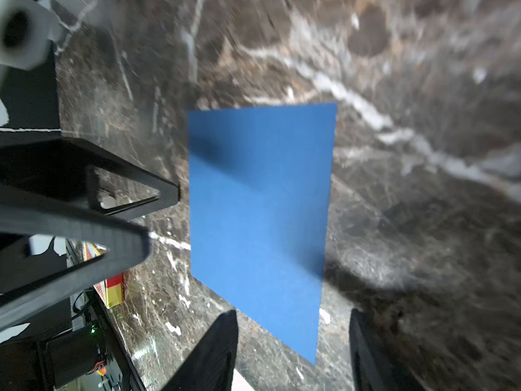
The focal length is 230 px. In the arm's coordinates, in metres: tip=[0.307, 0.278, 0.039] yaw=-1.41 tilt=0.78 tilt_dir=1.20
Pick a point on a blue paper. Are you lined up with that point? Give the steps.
Blue paper: pixel (259, 209)
Going straight down, the gripper lands at: (322, 297)
Gap right in the image ≈ -0.042 m
Gap up in the image ≈ 0.035 m
Image right, in the arm's axes = (cos(yaw), sin(yaw)) = (cos(-1.41), sin(-1.41)) = (0.160, -0.987)
Image up, in the arm's axes = (-sin(yaw), cos(yaw)) = (0.987, 0.160)
Move = gap right * image right + gap up * image up = -0.042 * (0.160, -0.987) + 0.035 * (0.987, 0.160) = (0.028, 0.047) m
Goal = tip + move = (0.307, 0.278) + (0.028, 0.047) = (0.335, 0.325) m
Length of the move = sqrt(0.028^2 + 0.047^2) = 0.055 m
Lined up (within 0.02 m)? 0.055 >= 0.02, so no
